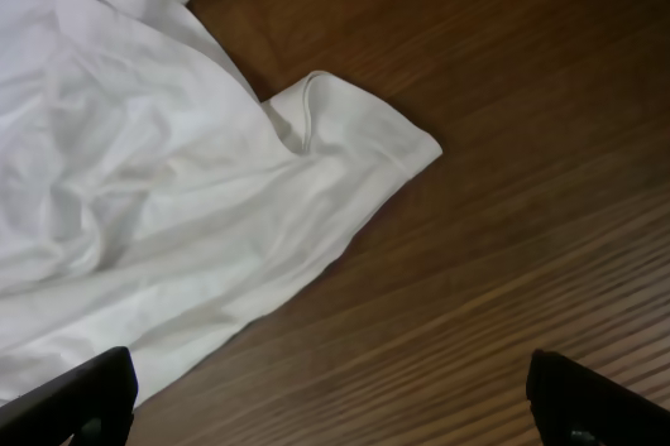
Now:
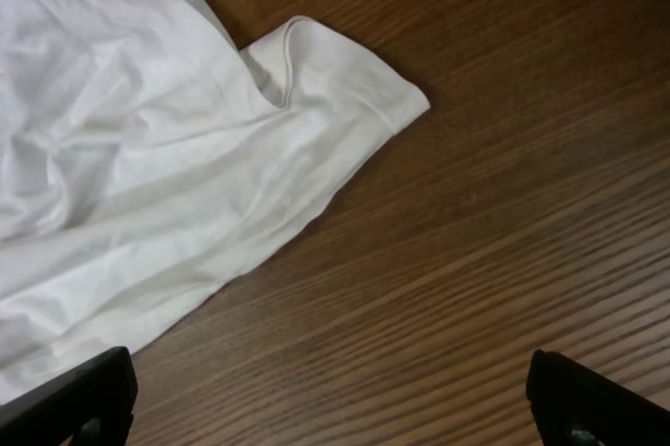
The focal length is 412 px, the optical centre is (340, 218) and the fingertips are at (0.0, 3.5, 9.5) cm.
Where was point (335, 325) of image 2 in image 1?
[355, 365]
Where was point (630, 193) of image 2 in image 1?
[643, 232]
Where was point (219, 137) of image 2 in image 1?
[242, 183]
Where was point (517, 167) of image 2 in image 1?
[530, 208]
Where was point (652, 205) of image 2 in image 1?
[666, 244]
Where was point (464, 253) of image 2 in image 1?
[480, 292]
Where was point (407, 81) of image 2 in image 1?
[420, 129]
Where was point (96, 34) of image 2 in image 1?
[129, 91]
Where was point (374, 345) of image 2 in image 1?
[394, 384]
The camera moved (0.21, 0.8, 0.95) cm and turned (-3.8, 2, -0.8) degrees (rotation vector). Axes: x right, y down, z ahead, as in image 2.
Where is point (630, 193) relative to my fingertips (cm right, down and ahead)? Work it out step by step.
Same point in image 1: (643, 232)
Lens distortion: small
With the camera's turn undone = (643, 232) rotated by (3.8, -2, 0.8) degrees = (621, 209)
Shift in y = 209 - 193 = 16 px
Pixels from centre = 209 - 218 = -9 px
Depth = (focal length × move down - pixels from centre × move ahead) / shift = (412 × 0.8 - (-9) × 0.95) / 16 = (329.6 - (-8.55)) / 16 = 338.15 / 16 = 21.1 cm
Right of the camera ≈ 15.0 cm
Down from the camera ≈ -1.3 cm
From the fingertips = (right, down, depth) - fingertips = (15.0, -1.3, 21.1) - (0.0, 3.5, 9.5) = (15.0, -4.8, 11.6) cm
Between the fingers? no
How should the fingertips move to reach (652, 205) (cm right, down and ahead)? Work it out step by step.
Same point in image 1: (666, 244)
Lens distortion: small
With the camera's turn undone = (666, 244) rotated by (3.8, -2, 0.8) degrees = (642, 221)
Shift in y = 221 - 205 = 16 px
Pixels from centre = 221 - 218 = 3 px
Depth = (focal length × move down - pixels from centre × move ahead) / shift = (412 × 0.8 - 3 × 0.95) / 16 = (329.6 - 2.85) / 16 = 326.75 / 16 = 20.4 cm
Right of the camera ≈ 15.7 cm
Down from the camera ≈ -0.7 cm
From the fingertips = (right, down, depth) - fingertips = (15.7, -0.7, 20.4) - (0.0, 3.5, 9.5) = (15.7, -4.2, 10.9) cm
Between the fingers? no
